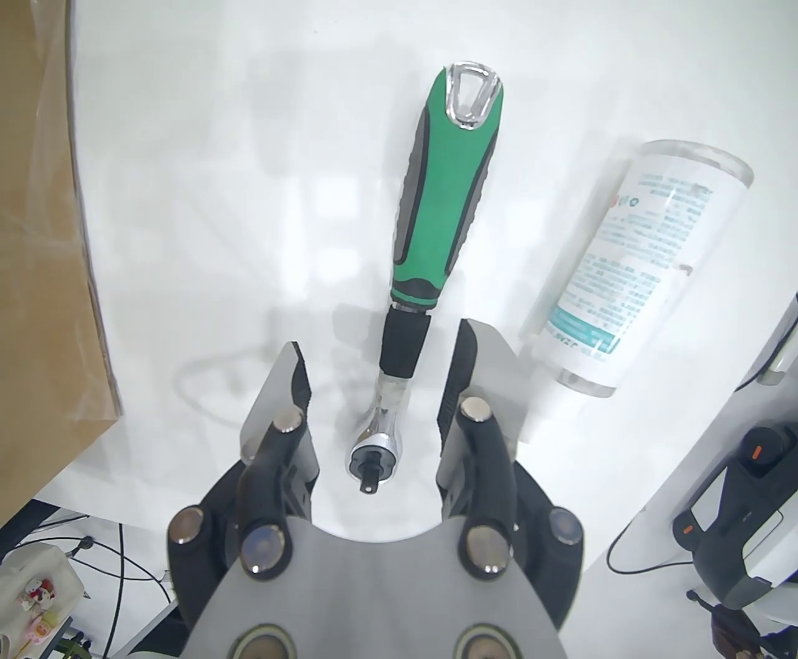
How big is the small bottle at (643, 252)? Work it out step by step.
Real size ≈ 12.1 cm
Edge pixels: (546, 417), (707, 146)
Size in the image = √((707 − 546)² + (417 − 146)²) = 315 px
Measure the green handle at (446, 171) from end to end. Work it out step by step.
Real size ≈ 9.1 cm
Edge pixels: (413, 307), (473, 63)
Size in the image = √((473 − 413)² + (307 − 63)²) = 251 px
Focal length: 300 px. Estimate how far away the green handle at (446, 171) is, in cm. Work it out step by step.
Distance from the camera = focal length × real size ÷ size in the image = 300 × 9.1 ÷ 251 = 10.9 cm
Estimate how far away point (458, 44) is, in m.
0.109
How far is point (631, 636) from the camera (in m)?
1.519
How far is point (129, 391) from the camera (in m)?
0.186
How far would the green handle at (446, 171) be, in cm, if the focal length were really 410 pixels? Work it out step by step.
Distance from the camera = focal length × real size ÷ size in the image = 410 × 9.1 ÷ 251 = 14.9 cm
